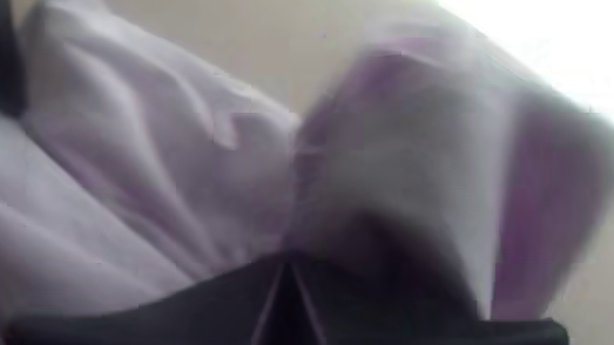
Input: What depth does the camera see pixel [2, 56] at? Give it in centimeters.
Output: Roughly 14.2 cm from the viewpoint.
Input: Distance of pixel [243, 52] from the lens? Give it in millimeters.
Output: Its depth is about 226 mm.
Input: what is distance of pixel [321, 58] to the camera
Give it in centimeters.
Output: I'd say 23.4 cm.
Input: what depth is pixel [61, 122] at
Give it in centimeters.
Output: The camera is 14.2 cm from pixel [61, 122].
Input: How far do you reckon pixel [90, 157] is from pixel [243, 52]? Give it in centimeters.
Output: My estimate is 12.0 cm.
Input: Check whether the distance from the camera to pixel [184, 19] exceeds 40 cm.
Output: no
